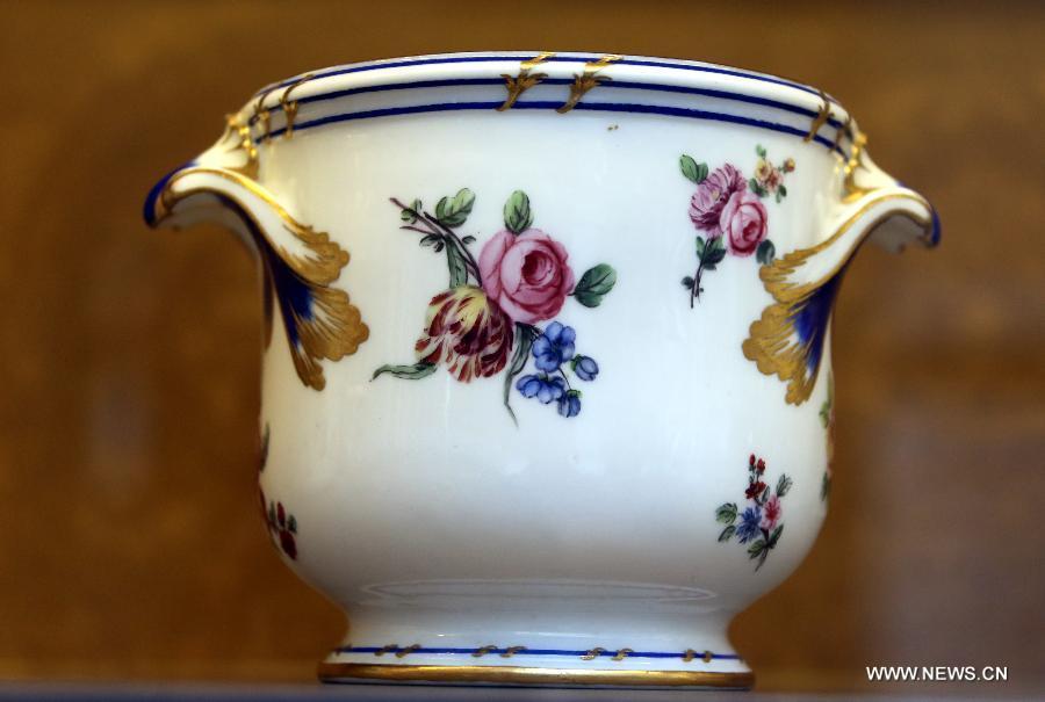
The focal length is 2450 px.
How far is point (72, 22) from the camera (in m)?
0.638
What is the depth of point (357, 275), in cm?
48.0
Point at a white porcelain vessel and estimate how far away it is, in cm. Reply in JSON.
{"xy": [546, 348], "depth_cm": 46.7}
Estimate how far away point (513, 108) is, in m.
0.472
